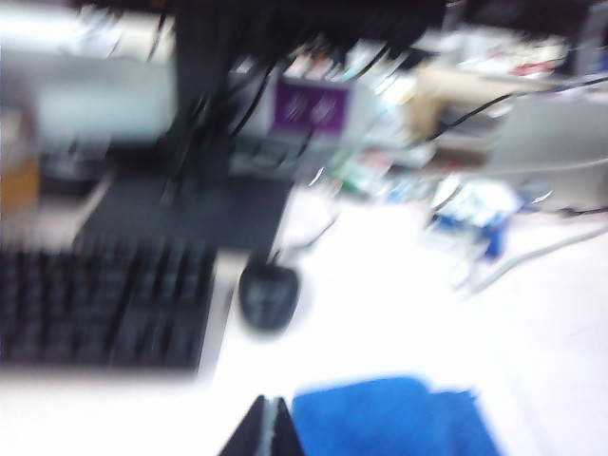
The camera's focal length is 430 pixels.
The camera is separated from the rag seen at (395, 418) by 27.4 centimetres.
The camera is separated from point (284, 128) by 64.0 centimetres.
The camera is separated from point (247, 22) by 47.7 centimetres.
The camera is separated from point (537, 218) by 66.3 centimetres.
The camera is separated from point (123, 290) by 38.6 centimetres.
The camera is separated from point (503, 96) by 71.9 centimetres.
